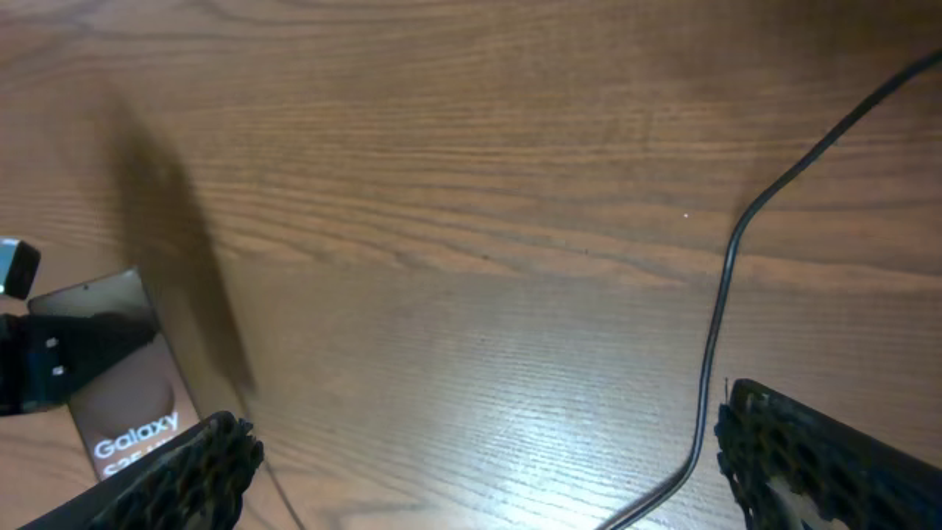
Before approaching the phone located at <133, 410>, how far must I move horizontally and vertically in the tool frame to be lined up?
You'd move 26.5 centimeters left and 19.0 centimeters down.
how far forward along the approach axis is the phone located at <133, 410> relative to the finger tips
Still 21.8 centimeters.
